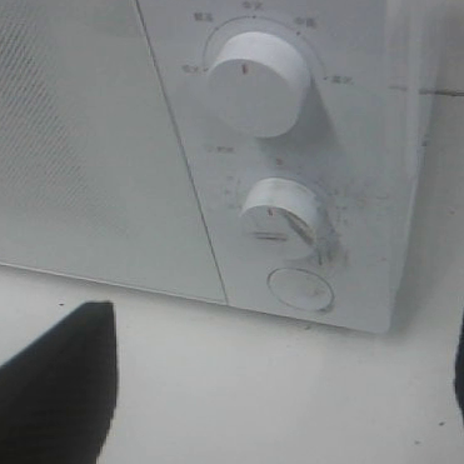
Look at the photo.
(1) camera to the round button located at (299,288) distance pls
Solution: 33.0 cm
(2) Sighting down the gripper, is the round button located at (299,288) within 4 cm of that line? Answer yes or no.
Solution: no
